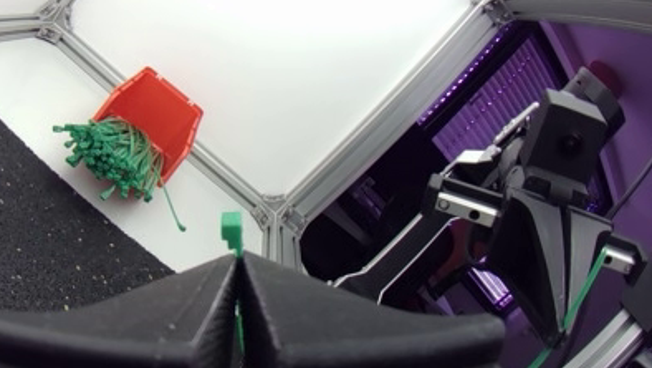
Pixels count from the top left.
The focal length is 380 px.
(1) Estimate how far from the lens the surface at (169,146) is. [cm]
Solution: Approximately 66.3 cm.
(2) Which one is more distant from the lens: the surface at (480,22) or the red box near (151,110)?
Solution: Farther: the surface at (480,22)
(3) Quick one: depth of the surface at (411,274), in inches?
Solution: It's about 59.2 in away.
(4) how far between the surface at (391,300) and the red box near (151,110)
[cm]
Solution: Approximately 123.3 cm.
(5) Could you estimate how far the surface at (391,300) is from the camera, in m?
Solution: The depth is 1.513 m.
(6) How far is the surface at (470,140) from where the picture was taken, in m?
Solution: Somewhere near 2.699 m.
